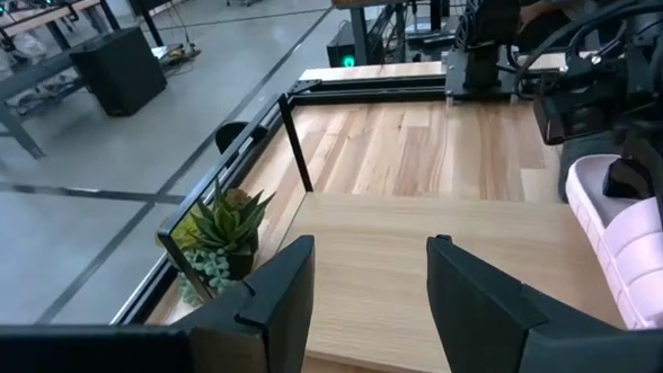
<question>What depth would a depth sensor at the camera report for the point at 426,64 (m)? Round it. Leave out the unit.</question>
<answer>0.80</answer>
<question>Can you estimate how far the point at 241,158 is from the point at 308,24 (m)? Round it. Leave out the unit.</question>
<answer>4.43</answer>
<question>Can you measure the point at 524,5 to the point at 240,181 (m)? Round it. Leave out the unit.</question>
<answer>0.53</answer>
